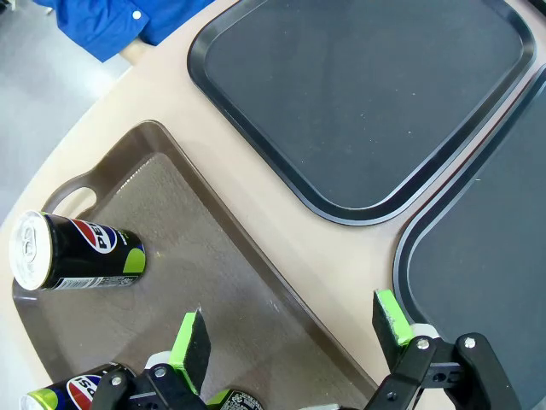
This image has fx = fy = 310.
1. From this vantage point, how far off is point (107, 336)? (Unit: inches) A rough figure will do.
That's 10 inches.
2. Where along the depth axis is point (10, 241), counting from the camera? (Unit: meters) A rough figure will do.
The camera is 0.15 meters from point (10, 241).
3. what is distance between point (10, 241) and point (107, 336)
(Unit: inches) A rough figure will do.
I get 6 inches.
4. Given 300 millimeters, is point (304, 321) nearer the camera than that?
Yep
